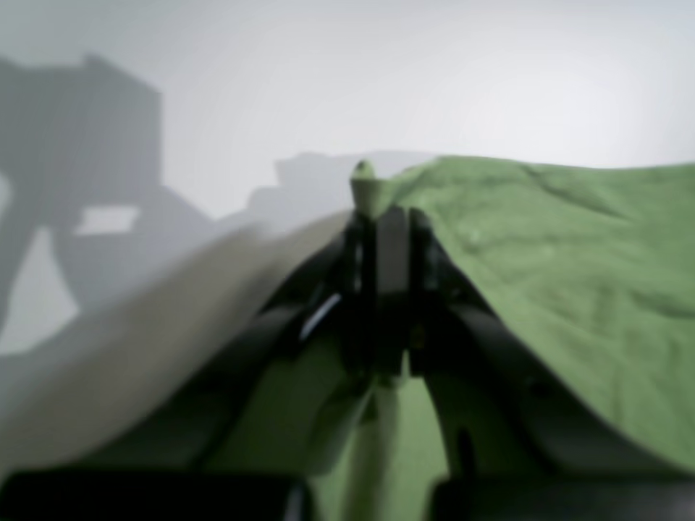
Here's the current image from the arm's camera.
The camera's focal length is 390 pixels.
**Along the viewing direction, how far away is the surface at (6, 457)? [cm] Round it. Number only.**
13

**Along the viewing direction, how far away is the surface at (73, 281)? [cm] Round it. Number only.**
14

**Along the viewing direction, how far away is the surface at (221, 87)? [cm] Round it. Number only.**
15

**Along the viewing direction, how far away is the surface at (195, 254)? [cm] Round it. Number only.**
15

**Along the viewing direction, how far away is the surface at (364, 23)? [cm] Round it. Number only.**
17

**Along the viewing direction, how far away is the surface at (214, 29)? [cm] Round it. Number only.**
15

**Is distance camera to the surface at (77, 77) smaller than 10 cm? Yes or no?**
no

